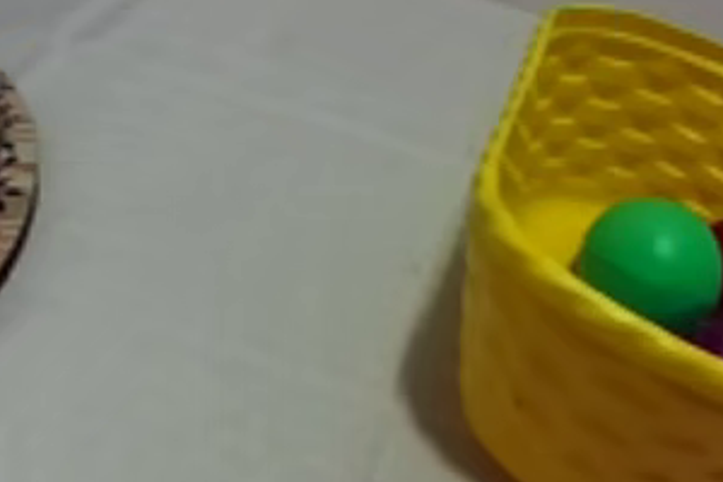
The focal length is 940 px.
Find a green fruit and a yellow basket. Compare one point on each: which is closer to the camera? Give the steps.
Green fruit: pixel (651, 254), depth: about 37.1 cm
Yellow basket: pixel (668, 442), depth: about 27.5 cm
Comparison: 27.5 < 37.1
Closer: yellow basket
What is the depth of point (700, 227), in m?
0.380
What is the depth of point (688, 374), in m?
0.250
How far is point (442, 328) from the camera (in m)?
0.383
